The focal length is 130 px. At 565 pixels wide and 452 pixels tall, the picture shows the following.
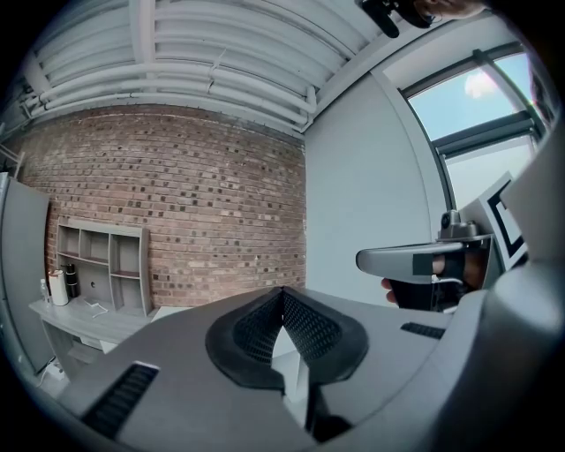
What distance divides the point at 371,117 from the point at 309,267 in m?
1.480

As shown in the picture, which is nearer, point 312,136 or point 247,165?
point 247,165

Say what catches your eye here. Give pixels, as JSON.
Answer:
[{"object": "point", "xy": [282, 293]}]

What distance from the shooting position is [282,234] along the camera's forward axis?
122.6cm

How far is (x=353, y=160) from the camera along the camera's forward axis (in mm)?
960

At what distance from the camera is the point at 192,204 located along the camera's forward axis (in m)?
0.883

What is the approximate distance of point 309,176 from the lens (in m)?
1.391

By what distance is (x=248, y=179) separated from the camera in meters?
1.116

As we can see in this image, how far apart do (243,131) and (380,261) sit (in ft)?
4.799

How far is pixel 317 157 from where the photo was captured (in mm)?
1308

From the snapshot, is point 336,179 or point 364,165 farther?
point 336,179

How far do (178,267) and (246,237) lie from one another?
0.563m

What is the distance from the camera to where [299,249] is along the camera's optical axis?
4.258 feet

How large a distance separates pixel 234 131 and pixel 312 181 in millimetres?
922

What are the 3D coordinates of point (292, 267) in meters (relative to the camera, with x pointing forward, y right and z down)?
(1.241, 0.113, 0.420)

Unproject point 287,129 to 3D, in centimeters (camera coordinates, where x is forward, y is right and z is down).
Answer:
(138.1, 7.7, -112.7)

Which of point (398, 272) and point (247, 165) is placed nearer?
point (398, 272)

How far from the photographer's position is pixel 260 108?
3.364 ft
